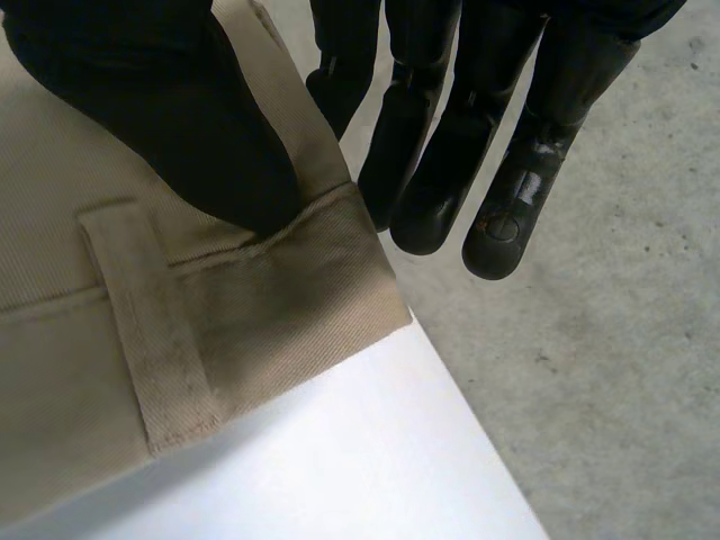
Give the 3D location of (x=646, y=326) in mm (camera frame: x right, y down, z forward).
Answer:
(315, 66, 476)

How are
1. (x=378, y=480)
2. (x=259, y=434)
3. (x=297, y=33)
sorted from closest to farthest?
(x=259, y=434)
(x=378, y=480)
(x=297, y=33)

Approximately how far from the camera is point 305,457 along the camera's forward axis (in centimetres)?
25.5

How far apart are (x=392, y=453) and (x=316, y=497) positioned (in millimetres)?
105

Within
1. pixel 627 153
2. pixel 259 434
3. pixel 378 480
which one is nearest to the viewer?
pixel 259 434

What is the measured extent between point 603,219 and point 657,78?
153mm

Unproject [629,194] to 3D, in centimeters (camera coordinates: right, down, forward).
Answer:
(29.4, -7.8, 47.3)

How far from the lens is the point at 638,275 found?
475mm

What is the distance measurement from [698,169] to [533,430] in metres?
0.336

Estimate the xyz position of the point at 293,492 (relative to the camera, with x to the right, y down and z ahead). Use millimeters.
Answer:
(-33, 119, 232)

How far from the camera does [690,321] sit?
461 mm

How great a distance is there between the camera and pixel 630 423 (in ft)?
1.604

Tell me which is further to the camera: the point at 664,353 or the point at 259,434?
the point at 664,353

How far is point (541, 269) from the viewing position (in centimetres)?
51.3

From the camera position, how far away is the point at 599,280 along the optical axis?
491 millimetres

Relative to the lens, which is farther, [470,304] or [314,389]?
[470,304]

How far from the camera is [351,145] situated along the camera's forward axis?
59.0 cm

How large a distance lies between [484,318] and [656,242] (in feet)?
0.657

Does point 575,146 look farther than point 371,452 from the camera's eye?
Yes

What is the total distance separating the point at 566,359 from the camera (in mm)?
509

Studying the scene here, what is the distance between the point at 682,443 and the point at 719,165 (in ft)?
0.964

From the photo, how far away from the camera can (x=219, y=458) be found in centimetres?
20.7

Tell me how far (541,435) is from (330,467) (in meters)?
0.359
